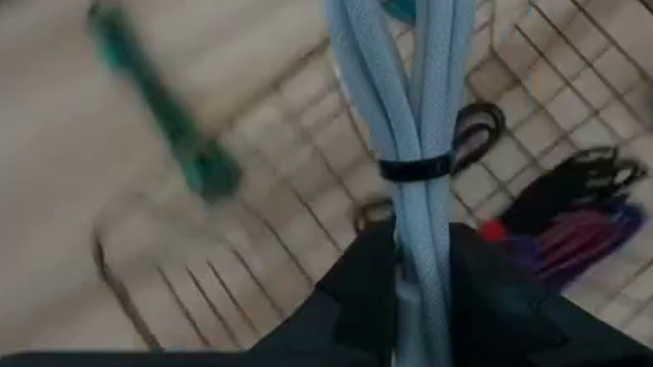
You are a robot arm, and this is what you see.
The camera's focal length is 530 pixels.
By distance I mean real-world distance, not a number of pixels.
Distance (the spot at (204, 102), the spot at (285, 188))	8.6 centimeters
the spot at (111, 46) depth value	39.3 centimeters
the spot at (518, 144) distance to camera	35.9 centimeters
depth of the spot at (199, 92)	38.9 centimeters
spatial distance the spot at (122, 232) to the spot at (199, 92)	11.1 centimeters
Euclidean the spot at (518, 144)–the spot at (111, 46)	29.9 centimeters
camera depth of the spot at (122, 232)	38.2 centimeters
